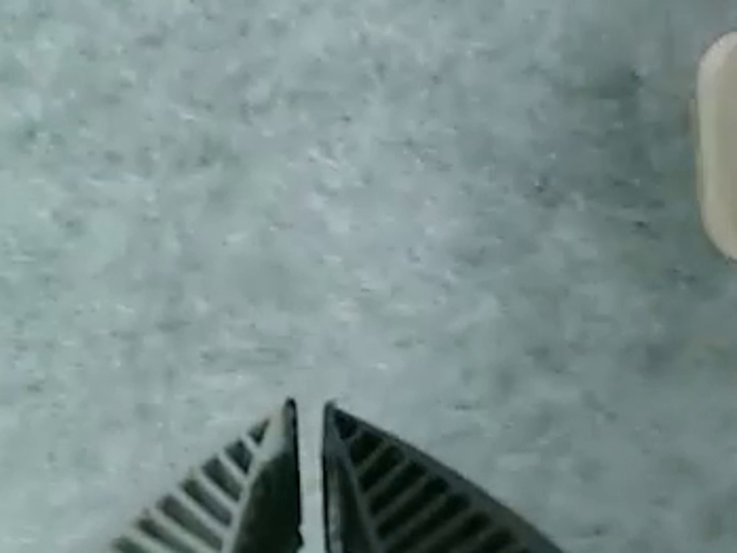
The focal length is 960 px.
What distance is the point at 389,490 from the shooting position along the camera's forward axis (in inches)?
4.44

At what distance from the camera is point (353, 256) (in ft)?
0.903

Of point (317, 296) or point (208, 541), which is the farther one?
point (317, 296)

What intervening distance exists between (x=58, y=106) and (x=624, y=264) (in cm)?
16.9

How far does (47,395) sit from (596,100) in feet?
0.590

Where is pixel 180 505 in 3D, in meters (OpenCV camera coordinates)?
(-0.021, 0.025, 0.106)

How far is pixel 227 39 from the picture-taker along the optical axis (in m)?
0.274

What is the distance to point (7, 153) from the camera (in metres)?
0.276

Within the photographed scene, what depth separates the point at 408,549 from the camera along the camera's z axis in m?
0.101

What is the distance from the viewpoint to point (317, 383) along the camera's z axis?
0.277 meters

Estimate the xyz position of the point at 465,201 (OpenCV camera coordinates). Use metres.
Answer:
(0.028, -0.022, 0.278)

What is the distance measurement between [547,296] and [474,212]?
3.3cm

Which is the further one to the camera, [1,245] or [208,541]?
[1,245]

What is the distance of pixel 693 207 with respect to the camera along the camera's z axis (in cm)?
27.8

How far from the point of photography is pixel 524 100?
0.278 metres

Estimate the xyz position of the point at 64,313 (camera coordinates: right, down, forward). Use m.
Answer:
(-0.087, 0.011, 0.276)

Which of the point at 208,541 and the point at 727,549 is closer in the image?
the point at 208,541

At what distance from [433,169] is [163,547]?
19.1cm

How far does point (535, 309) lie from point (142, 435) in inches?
4.70

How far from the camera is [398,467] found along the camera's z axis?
4.56 inches
